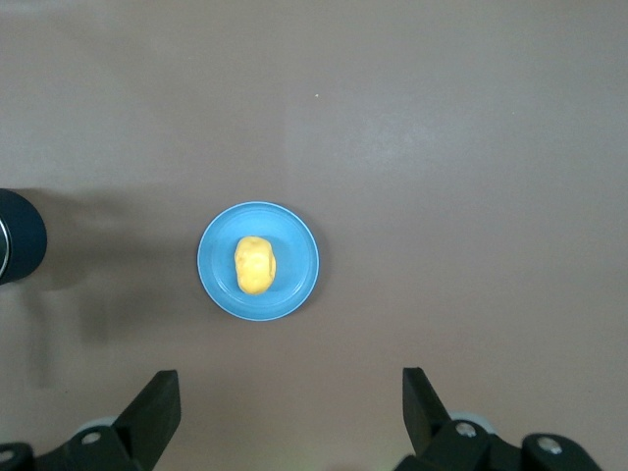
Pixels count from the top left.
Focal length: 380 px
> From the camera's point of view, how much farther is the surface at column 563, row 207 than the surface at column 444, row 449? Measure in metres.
0.52
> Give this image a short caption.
Yellow potato-like object on a blue plate
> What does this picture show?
A lumpy yellow object that looks like a potato sits on a round blue plate on a plain greyish-beige surface, with black gripper fingers at the bottom and part of a dark rounded object at the left edge.
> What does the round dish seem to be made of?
Probably plastic
